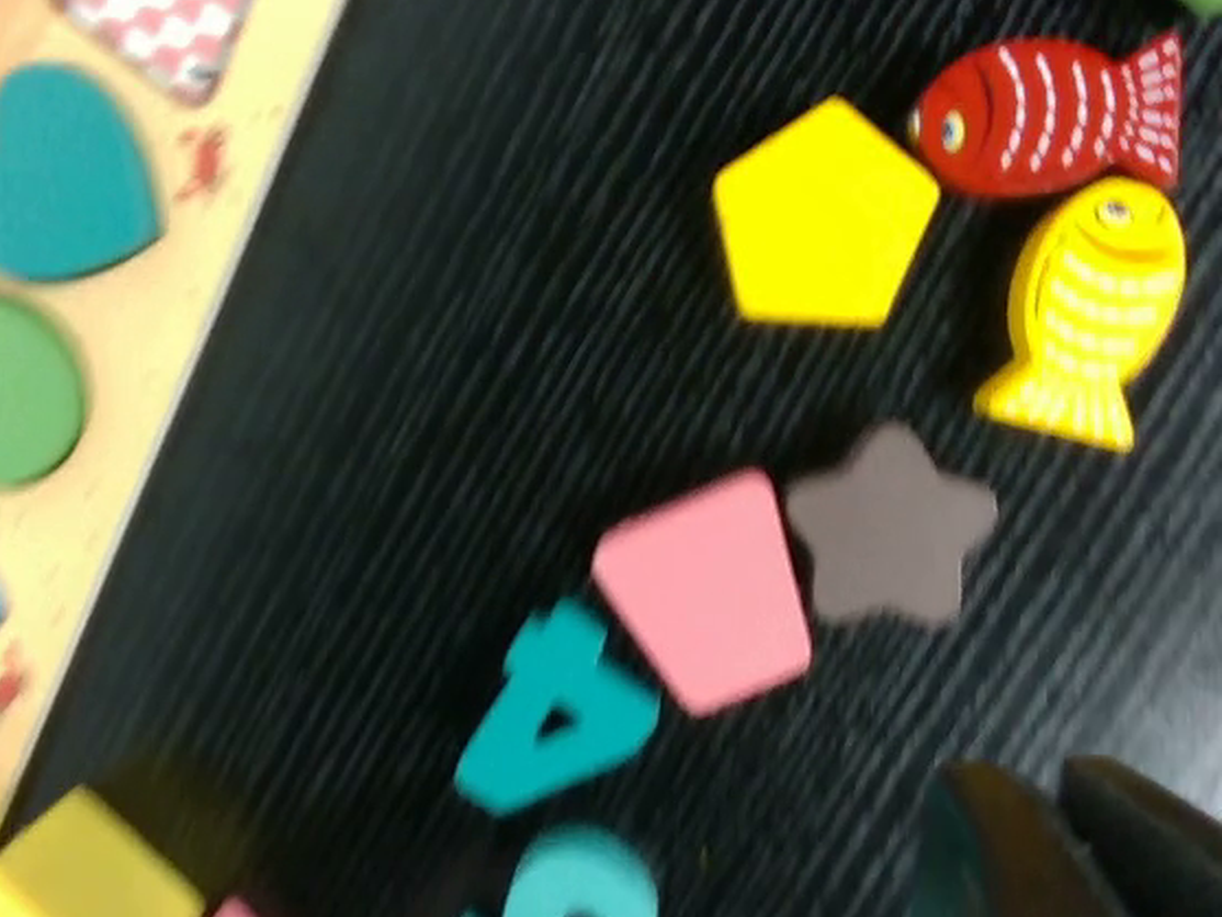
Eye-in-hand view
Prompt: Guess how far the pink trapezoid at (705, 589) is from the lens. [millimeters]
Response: 225 millimeters

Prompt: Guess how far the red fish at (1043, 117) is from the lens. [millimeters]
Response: 206 millimeters

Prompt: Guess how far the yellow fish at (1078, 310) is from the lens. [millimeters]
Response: 207 millimeters

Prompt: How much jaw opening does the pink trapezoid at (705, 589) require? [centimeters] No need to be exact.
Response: 3 centimeters

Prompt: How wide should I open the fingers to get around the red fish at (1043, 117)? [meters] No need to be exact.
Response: 0.02 meters

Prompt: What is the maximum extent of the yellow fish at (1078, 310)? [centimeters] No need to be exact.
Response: 4 centimeters

